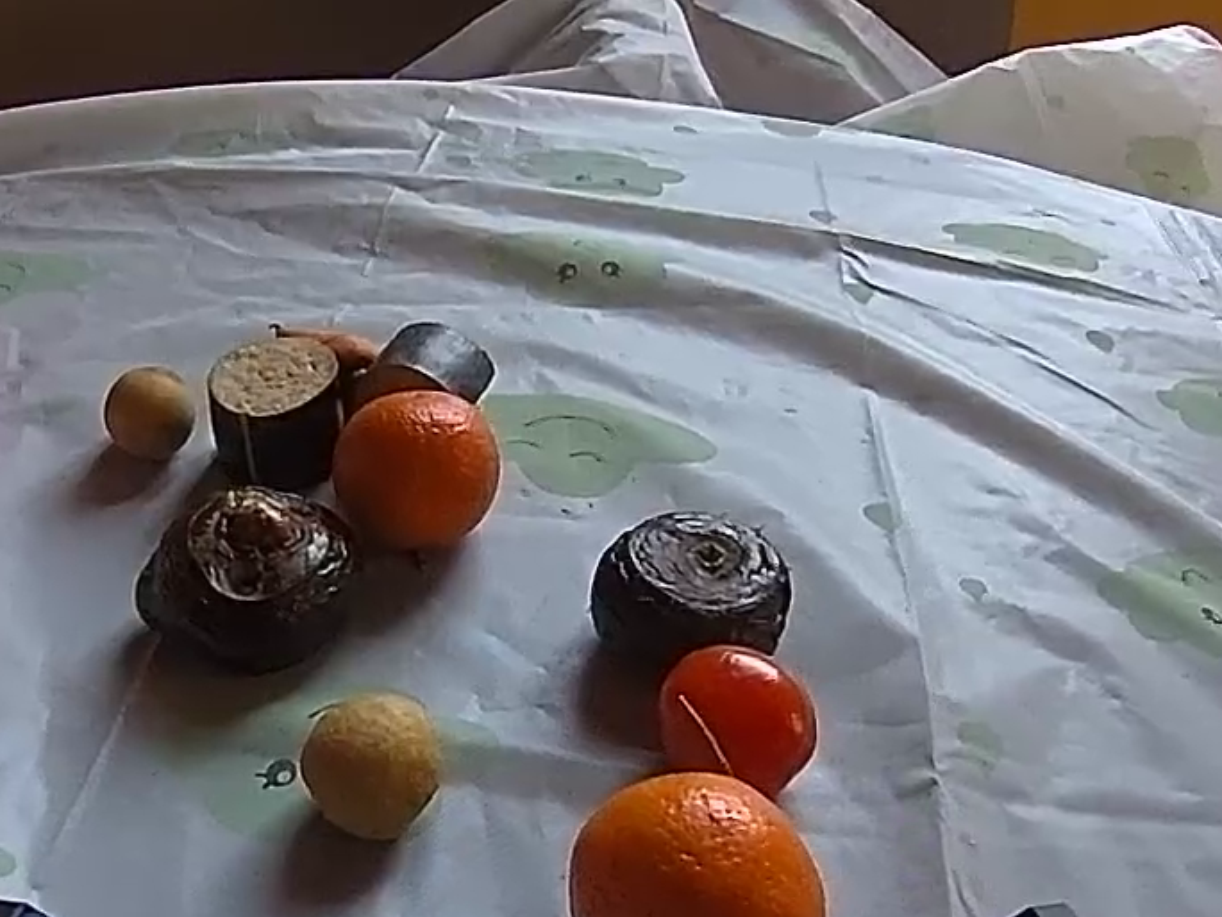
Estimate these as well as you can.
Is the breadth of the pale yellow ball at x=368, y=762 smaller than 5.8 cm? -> Yes
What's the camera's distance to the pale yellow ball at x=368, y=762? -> Approximately 19.1 cm
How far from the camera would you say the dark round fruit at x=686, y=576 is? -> Approximately 22.6 cm
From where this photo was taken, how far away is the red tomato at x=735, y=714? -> Approximately 19.9 cm
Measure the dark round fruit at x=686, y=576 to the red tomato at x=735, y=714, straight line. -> Approximately 3.7 cm
